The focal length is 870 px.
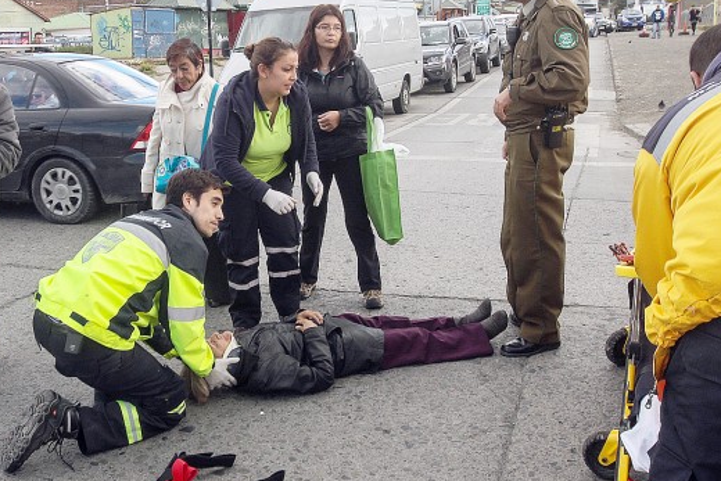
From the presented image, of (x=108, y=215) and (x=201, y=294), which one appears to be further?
(x=108, y=215)

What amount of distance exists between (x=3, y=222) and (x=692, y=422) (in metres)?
7.80

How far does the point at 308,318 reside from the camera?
4.56 meters

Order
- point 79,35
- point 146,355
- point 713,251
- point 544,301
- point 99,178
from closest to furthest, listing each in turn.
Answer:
1. point 713,251
2. point 146,355
3. point 544,301
4. point 99,178
5. point 79,35

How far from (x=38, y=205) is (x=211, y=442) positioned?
5340 mm

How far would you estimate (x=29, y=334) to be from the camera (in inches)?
209

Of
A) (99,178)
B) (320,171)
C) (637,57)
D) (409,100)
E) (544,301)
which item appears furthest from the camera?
(637,57)

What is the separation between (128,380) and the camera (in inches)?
145

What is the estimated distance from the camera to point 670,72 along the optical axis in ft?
82.9

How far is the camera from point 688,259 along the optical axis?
77.7 inches

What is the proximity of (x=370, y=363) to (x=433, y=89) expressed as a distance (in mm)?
20030

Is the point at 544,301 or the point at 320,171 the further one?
the point at 320,171

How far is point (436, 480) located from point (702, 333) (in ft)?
5.71

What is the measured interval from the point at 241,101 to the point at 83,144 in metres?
3.81

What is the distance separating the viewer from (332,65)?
546cm

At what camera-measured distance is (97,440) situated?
373 cm

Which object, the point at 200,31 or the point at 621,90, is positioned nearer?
the point at 621,90

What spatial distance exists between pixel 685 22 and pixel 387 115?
55.3 metres

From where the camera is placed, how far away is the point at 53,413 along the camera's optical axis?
3614mm

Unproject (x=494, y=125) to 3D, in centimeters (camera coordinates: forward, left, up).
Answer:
(1587, -242, 209)

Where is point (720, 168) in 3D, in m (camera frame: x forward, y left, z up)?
(1.93, -0.79, 0.16)

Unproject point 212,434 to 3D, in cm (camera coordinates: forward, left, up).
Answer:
(393, 67, -88)

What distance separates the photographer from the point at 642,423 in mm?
2513
